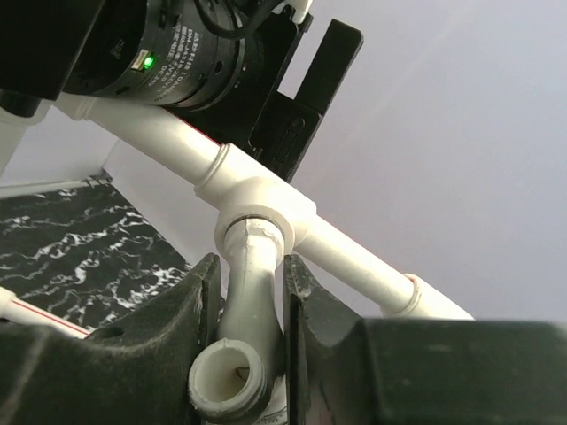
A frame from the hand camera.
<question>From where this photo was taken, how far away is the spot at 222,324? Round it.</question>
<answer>5 inches.</answer>
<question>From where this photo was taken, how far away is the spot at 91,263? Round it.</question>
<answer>24 inches.</answer>
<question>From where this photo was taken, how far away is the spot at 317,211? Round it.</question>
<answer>29 inches.</answer>
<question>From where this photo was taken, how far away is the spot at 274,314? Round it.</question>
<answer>5 inches.</answer>
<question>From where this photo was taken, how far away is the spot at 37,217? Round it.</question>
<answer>24 inches.</answer>
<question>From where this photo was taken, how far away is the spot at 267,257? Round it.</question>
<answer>6 inches.</answer>
